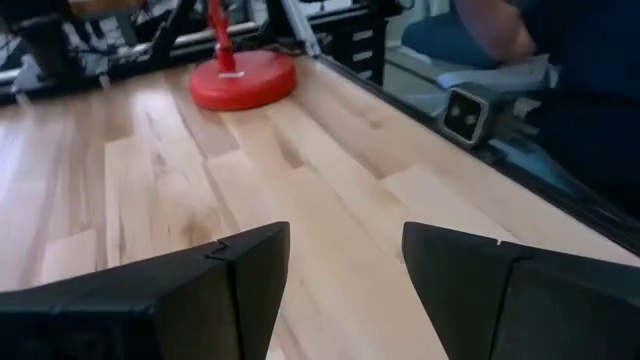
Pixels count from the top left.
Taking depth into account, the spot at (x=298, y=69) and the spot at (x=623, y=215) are 42.9 cm apart.
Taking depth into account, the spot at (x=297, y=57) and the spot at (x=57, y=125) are 36.2 cm apart.
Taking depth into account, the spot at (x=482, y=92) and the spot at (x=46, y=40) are 58.8 cm apart.
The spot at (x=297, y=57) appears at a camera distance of 55.6 cm.
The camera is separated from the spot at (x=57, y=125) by 41.9 cm.
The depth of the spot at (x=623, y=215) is 25.1 cm.
